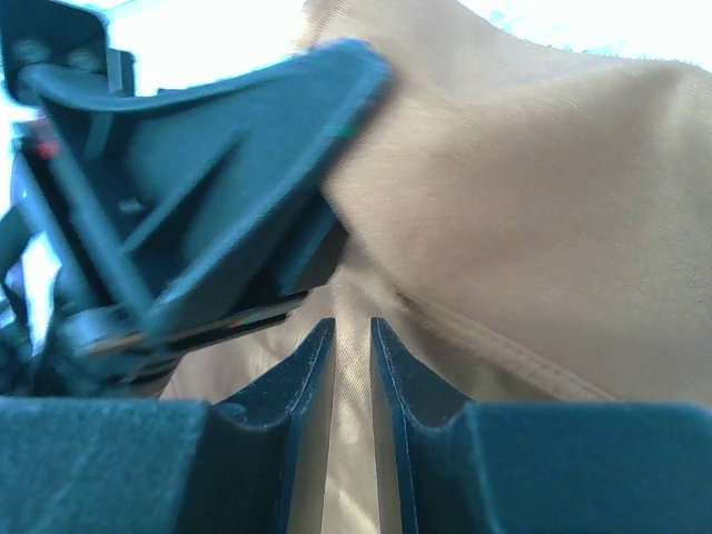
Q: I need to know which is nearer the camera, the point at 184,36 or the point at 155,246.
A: the point at 155,246
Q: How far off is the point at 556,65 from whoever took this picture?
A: ~10.9 centimetres
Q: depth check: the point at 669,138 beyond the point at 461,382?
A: nope
